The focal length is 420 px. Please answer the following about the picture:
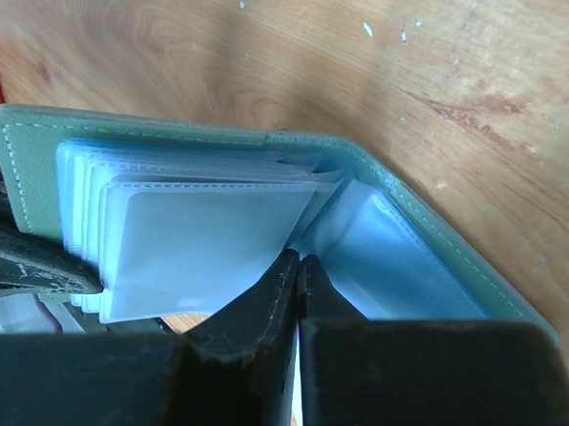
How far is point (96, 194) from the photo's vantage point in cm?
10.6

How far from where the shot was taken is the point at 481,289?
0.107m

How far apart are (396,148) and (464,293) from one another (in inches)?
1.73

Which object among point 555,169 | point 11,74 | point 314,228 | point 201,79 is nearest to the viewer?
point 555,169

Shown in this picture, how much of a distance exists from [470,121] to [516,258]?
0.037m

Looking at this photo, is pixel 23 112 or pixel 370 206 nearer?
pixel 23 112

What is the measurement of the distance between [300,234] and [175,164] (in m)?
0.051

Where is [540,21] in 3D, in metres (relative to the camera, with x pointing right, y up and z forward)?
(0.053, 0.039, 0.080)

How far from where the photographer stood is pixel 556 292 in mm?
97

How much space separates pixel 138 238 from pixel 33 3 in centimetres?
19.9

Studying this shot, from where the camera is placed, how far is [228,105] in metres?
0.157

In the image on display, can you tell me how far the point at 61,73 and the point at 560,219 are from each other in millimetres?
260

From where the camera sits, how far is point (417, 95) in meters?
0.104

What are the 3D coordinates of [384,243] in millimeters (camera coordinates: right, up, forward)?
(30, -9, 123)

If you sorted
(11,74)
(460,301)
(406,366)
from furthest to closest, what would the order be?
(11,74), (460,301), (406,366)

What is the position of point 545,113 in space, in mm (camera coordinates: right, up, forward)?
(57, 22, 86)

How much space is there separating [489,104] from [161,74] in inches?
5.34

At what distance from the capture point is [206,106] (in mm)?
165

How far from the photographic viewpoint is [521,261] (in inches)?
3.96

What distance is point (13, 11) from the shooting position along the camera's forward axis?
0.262m

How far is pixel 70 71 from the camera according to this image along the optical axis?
0.238 metres

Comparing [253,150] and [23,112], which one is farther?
[253,150]
